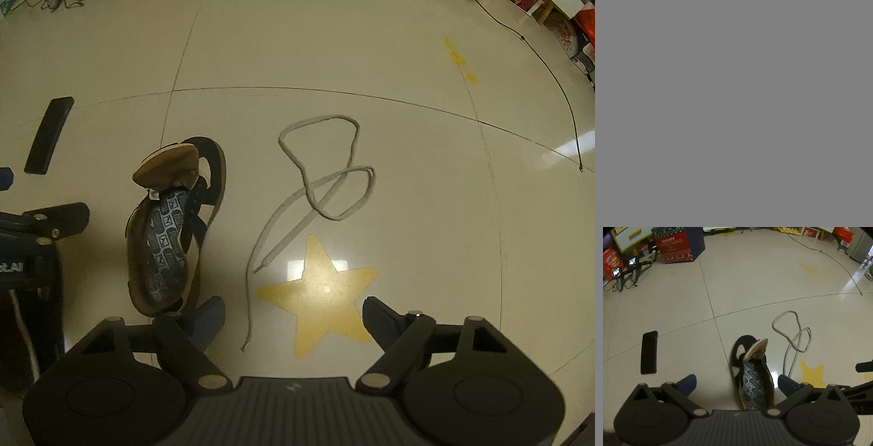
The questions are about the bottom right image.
the black phone at (649, 352) camera depth (cm): 40
distance from camera to pixel (780, 317) (cm): 46
camera range to pixel (717, 342) (cm): 42
estimated depth of pixel (697, 336) (cm): 43
farther one between pixel (656, 293) and pixel (671, 367): pixel (656, 293)
depth to pixel (656, 286) (cm): 54
